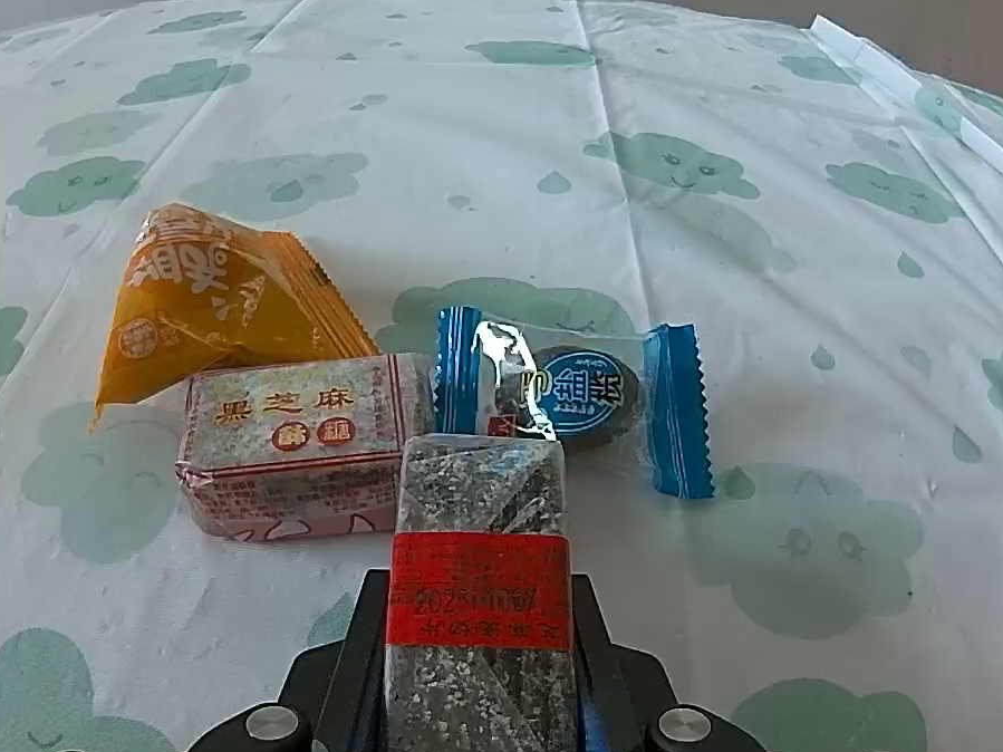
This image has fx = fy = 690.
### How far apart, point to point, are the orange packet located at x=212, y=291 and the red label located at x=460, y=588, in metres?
About 0.096 m apart.

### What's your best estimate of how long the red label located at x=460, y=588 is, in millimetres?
It's 25 mm long.

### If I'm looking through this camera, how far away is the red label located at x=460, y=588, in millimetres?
About 96 mm.

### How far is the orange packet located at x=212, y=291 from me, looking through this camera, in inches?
Approximately 5.9 in.

